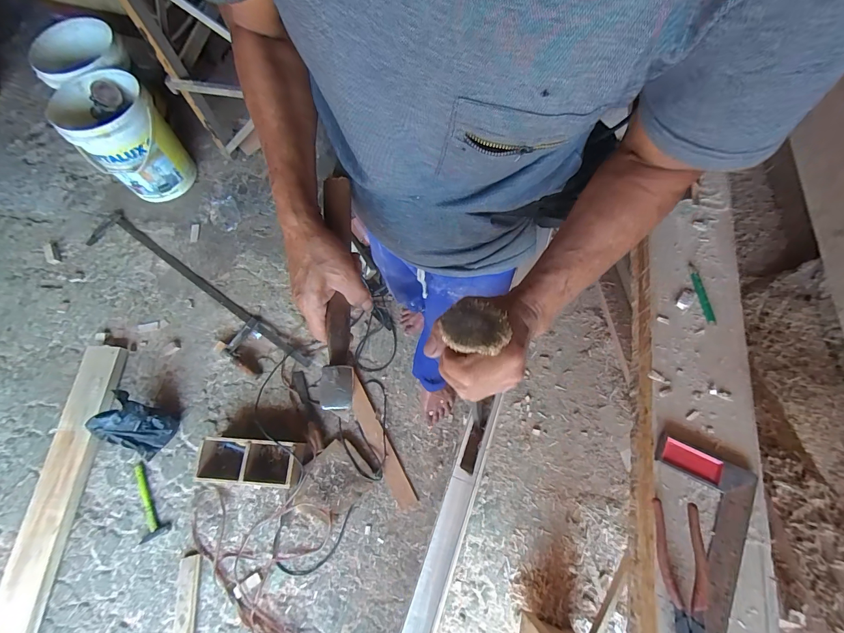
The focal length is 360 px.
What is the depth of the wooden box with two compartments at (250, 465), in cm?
111.8
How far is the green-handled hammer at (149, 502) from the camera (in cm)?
113.8
